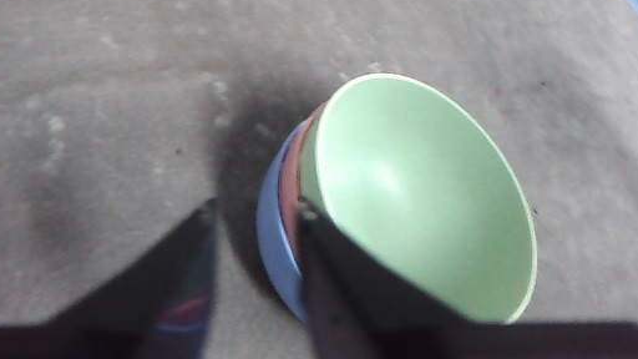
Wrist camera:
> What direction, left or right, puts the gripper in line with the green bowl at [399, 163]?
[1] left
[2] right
[2] right
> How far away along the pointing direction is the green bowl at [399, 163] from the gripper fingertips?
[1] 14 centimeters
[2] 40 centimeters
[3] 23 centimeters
[3] 23 centimeters
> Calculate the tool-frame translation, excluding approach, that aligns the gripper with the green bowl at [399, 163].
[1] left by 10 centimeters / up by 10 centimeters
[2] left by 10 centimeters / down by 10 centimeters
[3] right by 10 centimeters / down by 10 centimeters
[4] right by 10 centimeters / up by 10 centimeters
[3] right by 10 centimeters / down by 10 centimeters
